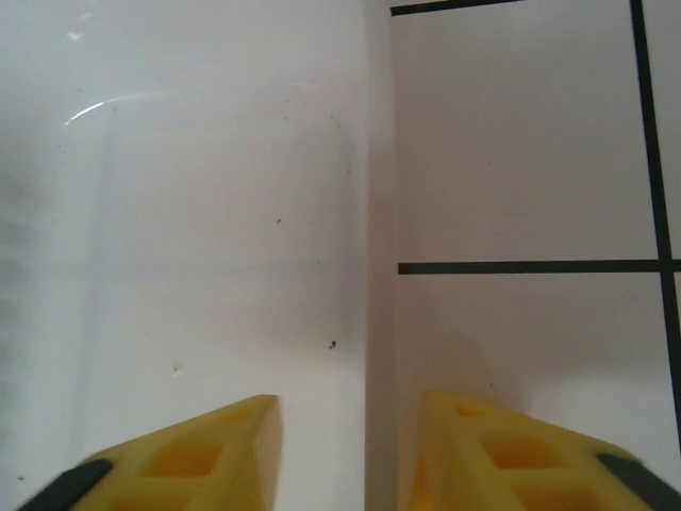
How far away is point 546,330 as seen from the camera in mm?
131

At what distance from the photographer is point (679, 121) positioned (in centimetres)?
13.4

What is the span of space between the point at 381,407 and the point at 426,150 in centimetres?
8.9

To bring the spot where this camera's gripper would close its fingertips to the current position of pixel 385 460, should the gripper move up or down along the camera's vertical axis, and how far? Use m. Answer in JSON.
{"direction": "down", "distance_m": 0.030}

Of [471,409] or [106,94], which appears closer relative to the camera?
[471,409]

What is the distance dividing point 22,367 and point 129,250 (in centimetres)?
6.3

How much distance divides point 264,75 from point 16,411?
0.533ft

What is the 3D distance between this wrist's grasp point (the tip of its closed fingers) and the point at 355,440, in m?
0.050

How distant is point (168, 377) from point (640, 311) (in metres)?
0.158

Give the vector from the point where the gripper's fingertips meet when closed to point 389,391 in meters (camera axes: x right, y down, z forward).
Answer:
(0.014, 0.008, 0.044)

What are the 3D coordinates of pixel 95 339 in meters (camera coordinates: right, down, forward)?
(-0.094, 0.030, 0.159)

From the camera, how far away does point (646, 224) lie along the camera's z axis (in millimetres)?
131

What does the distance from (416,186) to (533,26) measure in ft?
0.234

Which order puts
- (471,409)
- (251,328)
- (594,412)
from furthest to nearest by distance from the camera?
(251,328) → (594,412) → (471,409)

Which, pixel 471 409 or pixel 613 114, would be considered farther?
pixel 613 114

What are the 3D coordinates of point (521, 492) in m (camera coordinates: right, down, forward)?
(0.024, 0.031, 0.056)

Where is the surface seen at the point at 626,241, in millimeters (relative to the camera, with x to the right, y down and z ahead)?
(90, -6, 131)

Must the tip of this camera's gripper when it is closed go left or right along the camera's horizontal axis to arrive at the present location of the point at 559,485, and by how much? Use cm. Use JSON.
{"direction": "right", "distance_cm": 2.8}

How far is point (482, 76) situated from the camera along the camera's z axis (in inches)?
5.84

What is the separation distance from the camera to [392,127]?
0.497 feet

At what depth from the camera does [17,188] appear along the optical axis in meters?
0.173

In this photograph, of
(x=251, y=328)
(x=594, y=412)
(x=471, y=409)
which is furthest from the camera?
(x=251, y=328)

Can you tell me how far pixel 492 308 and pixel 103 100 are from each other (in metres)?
0.175

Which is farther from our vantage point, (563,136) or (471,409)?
(563,136)

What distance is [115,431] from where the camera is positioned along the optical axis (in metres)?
0.152

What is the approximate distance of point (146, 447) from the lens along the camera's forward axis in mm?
67

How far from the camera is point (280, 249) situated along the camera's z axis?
15.2cm
